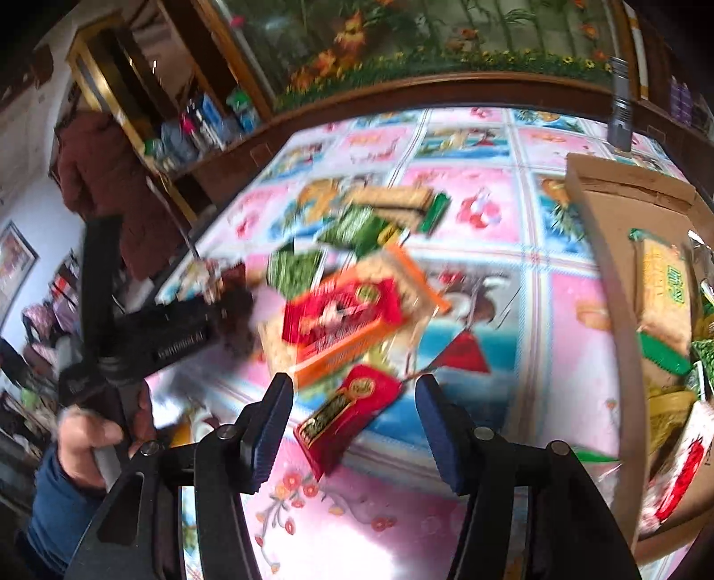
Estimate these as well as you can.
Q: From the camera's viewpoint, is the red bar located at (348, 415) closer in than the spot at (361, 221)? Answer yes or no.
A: yes
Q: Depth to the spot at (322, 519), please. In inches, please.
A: roughly 4.5 in
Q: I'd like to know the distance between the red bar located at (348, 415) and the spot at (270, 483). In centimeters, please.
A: roughly 7.1 cm
